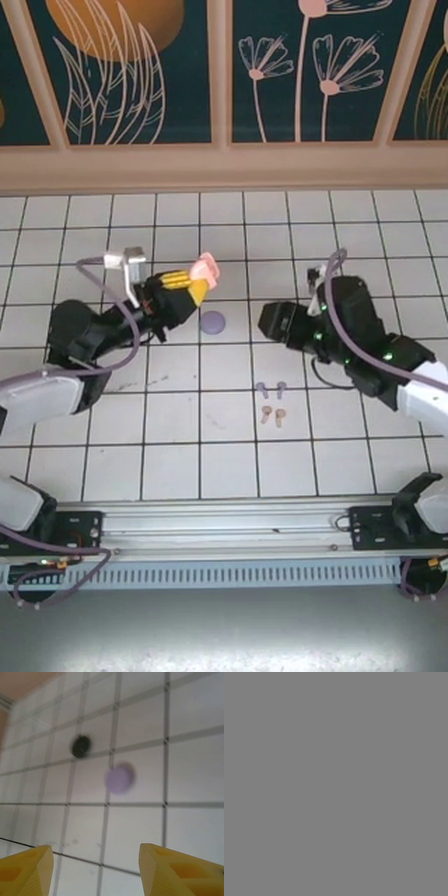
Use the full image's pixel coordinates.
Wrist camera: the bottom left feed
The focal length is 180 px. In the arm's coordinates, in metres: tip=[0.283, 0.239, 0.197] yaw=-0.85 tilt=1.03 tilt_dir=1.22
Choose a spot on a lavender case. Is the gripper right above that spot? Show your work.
Lavender case: at (119, 779)
Where the gripper would land: (189, 856)
Gap right in the image ~ -0.077 m
Gap up in the image ~ 0.120 m
Image right, in the arm's axes = (cos(yaw), sin(yaw)) = (cos(-0.85), sin(-0.85)) = (0.660, -0.751)
Image up, in the arm's axes = (-sin(yaw), cos(yaw)) = (0.751, 0.660)
Move = gap right * image right + gap up * image up = -0.077 * (0.660, -0.751) + 0.120 * (0.751, 0.660) = (0.039, 0.137) m
Goal = tip + move = (0.283, 0.239) + (0.039, 0.137) = (0.322, 0.376) m
Length of the move = sqrt(0.039**2 + 0.137**2) = 0.142 m
Lined up (within 0.02 m)? 0.142 >= 0.02, so no
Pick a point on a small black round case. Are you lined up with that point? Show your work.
Small black round case: at (81, 746)
Where the gripper would land: (189, 856)
Gap right in the image ~ -0.157 m
Gap up in the image ~ 0.215 m
Image right, in the arm's axes = (cos(yaw), sin(yaw)) = (cos(-0.85), sin(-0.85)) = (0.660, -0.751)
Image up, in the arm's axes = (-sin(yaw), cos(yaw)) = (0.751, 0.660)
Move = gap right * image right + gap up * image up = -0.157 * (0.660, -0.751) + 0.215 * (0.751, 0.660) = (0.058, 0.260) m
Goal = tip + move = (0.283, 0.239) + (0.058, 0.260) = (0.341, 0.499) m
Length of the move = sqrt(0.058**2 + 0.260**2) = 0.266 m
Lined up (within 0.02 m)? 0.266 >= 0.02, so no
